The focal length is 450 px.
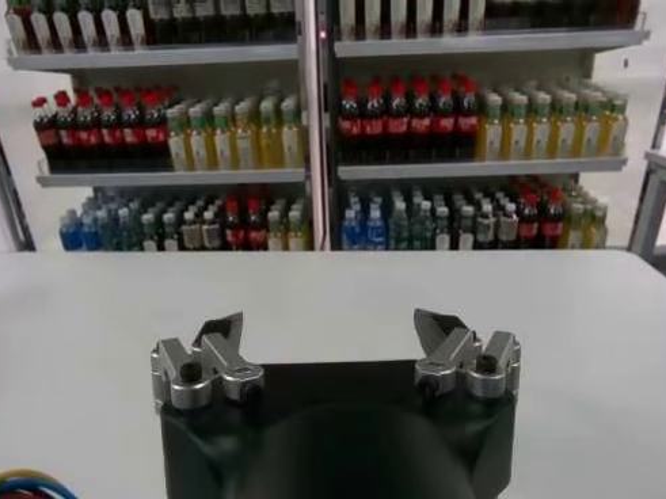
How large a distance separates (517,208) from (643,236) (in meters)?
0.355

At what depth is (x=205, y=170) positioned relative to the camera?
1449 millimetres

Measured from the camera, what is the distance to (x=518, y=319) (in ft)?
1.552

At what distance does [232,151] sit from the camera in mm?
1431

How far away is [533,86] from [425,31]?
485 millimetres

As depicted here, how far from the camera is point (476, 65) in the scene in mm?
1577

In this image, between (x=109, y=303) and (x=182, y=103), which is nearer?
(x=109, y=303)

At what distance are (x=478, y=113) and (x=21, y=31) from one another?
1401mm

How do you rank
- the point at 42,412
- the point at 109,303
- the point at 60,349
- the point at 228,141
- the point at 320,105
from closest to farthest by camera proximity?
the point at 42,412 → the point at 60,349 → the point at 109,303 → the point at 320,105 → the point at 228,141

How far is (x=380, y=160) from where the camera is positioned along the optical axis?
1.402m

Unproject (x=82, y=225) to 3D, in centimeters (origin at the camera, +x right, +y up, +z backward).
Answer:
(-86.3, 8.1, -155.3)

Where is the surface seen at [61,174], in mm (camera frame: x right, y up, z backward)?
(-881, 244, -1467)

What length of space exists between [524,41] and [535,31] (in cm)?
5.6

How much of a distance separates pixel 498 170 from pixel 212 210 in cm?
95.0

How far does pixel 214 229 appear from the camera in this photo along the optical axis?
1.503 meters

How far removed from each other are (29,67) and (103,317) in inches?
50.14

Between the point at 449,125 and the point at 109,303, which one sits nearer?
the point at 109,303

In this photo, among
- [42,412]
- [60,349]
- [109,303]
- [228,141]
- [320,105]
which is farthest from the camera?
[228,141]

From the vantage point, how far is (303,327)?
1.556 ft

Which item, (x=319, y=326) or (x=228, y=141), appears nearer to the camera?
(x=319, y=326)

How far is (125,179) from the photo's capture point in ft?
4.753

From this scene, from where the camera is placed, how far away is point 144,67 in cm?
162.4

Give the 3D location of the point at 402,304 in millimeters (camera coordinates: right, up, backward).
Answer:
(78, -62, -507)
